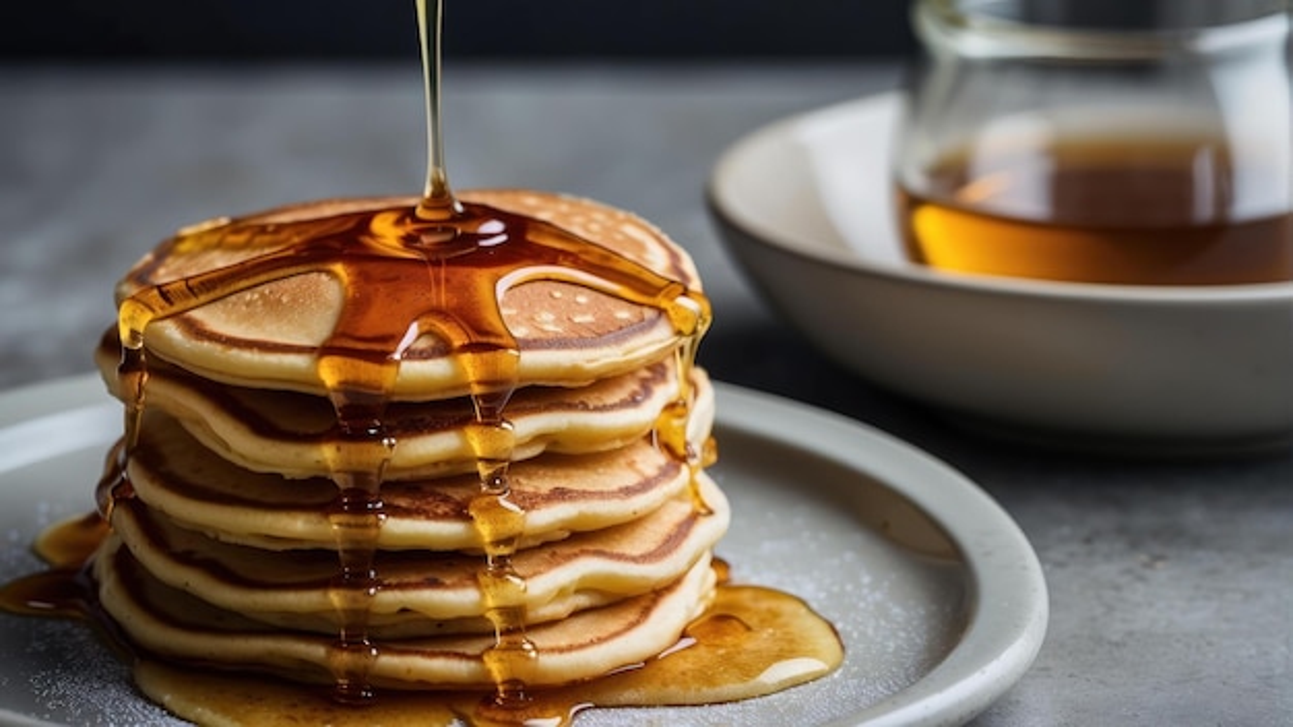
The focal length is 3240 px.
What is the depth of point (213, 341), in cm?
56.6
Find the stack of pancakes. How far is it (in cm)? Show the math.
Position in the image: (279, 494)
Edges: (118, 488), (695, 469)
Apparent size = sqrt((695 - 118)^2 + (488 - 469)^2) = 577 px
Actual size ≈ 10.3 cm
Distance = focal length * actual size / apparent size = 3240 * 10.3 / 577 = 57.8 cm
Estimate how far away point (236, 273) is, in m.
0.585
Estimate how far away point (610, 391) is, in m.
0.588
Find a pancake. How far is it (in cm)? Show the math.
Position in the image: (393, 657)
Edges: (114, 620), (672, 645)
Apparent size = sqrt((672 - 114)^2 + (645 - 620)^2) = 559 px
Actual size ≈ 10.0 cm
Distance = focal length * actual size / apparent size = 3240 * 10.0 / 559 = 58.0 cm
